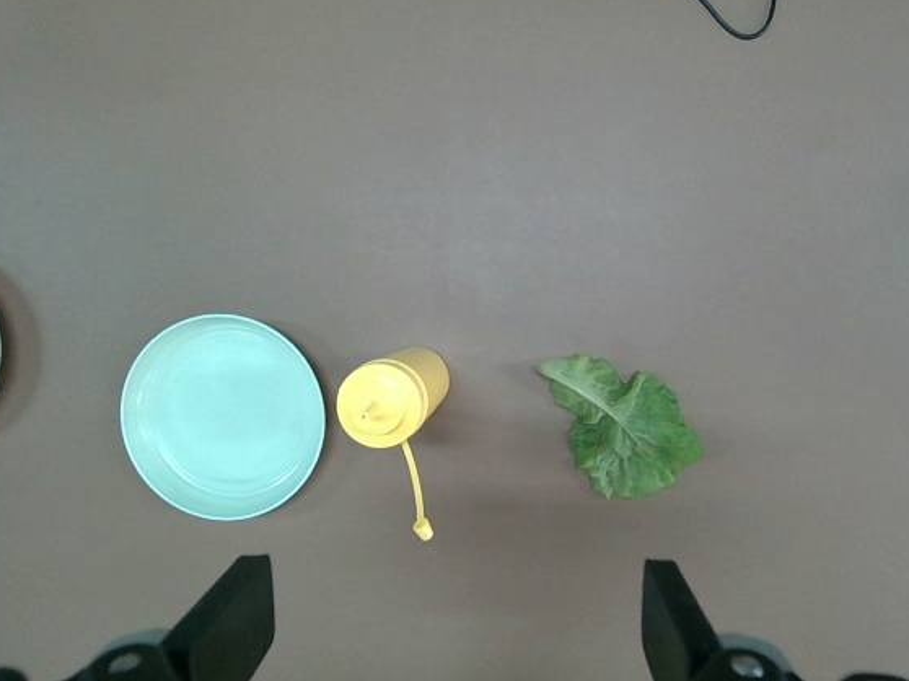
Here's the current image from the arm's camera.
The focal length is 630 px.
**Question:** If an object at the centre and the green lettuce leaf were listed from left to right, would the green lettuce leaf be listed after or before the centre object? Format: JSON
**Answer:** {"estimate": "after"}

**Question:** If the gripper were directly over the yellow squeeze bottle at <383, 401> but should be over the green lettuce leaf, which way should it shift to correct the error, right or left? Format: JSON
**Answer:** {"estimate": "right"}

